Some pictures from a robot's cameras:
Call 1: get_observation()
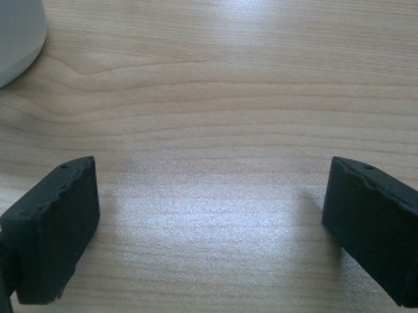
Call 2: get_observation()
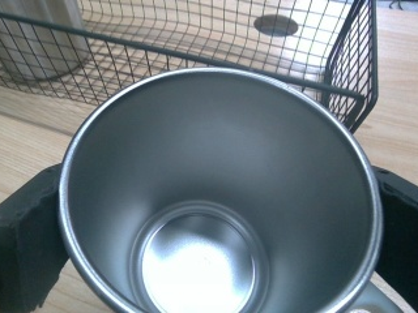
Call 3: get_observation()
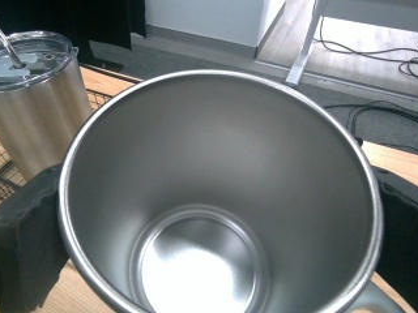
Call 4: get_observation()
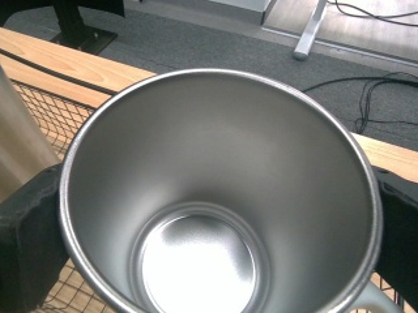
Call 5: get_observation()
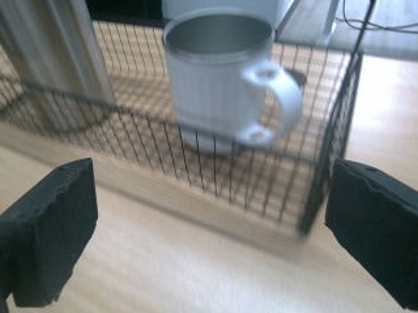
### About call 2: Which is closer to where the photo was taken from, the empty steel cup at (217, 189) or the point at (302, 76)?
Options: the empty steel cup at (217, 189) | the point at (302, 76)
the empty steel cup at (217, 189)

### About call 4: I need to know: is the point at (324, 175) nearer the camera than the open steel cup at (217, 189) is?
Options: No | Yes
Yes

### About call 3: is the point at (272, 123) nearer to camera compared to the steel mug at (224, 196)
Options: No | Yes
Yes

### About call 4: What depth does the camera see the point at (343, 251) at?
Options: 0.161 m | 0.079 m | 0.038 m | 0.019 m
0.079 m

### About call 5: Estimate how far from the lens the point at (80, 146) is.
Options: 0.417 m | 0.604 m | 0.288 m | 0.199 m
0.288 m

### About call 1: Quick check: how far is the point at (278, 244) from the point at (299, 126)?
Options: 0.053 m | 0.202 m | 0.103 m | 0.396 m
0.053 m

